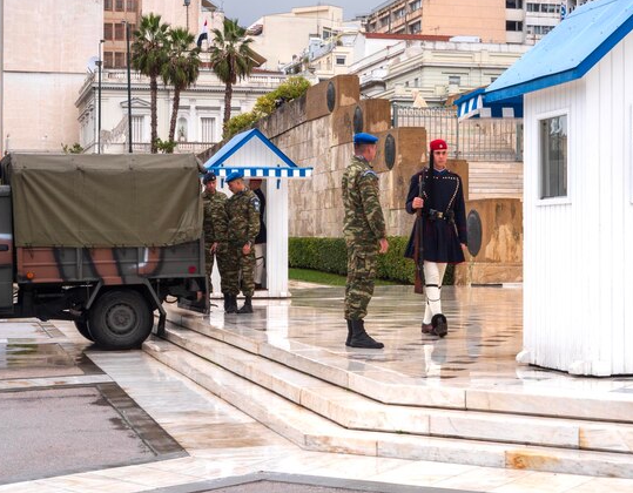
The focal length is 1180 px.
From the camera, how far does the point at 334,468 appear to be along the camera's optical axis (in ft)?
26.1

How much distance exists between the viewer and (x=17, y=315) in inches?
596

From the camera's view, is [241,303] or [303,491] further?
[241,303]

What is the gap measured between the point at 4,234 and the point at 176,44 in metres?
63.2

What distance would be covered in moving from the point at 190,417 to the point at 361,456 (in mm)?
2440

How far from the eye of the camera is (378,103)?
27.8 m

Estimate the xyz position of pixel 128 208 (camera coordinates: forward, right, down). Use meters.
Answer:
(15.56, -2.47, -0.50)

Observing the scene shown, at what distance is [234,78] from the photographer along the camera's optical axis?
7498 centimetres

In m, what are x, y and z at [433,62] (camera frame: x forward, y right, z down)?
(72.57, 7.22, -11.30)

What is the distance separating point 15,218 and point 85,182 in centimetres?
111

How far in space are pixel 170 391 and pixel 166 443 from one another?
2.88m

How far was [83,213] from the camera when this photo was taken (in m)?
15.3

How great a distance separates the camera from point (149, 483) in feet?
25.2

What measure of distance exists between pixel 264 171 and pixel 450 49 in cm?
5858

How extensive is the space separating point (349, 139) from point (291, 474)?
2165 centimetres

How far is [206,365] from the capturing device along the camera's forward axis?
43.4 ft

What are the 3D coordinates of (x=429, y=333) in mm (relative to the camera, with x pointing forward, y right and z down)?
(13186, 1257, 975)

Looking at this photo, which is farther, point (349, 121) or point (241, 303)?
point (349, 121)

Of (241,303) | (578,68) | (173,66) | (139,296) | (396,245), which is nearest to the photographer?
(578,68)

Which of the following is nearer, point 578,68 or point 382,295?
point 578,68

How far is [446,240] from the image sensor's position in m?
12.4

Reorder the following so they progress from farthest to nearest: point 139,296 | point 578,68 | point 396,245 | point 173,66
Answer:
point 173,66 > point 396,245 > point 139,296 > point 578,68

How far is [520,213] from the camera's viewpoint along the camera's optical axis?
1003 inches
